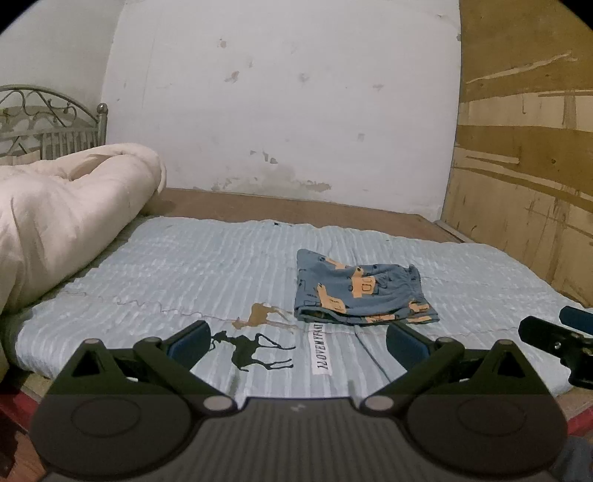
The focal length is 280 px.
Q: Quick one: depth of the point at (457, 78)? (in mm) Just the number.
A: 1280
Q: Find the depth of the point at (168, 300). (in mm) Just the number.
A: 379
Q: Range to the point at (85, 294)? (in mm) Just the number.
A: 340
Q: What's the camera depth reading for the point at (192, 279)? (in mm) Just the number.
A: 453
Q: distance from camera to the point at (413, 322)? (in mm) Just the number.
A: 379
